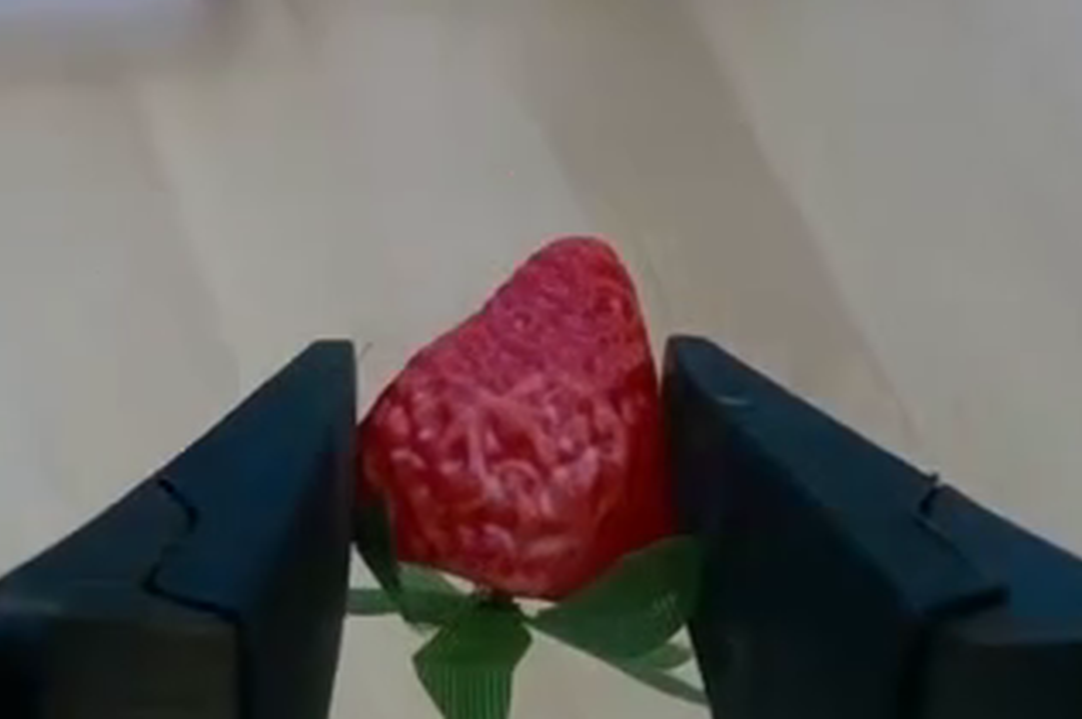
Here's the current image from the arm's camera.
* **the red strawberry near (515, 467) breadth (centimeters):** 3
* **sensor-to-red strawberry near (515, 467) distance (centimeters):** 10
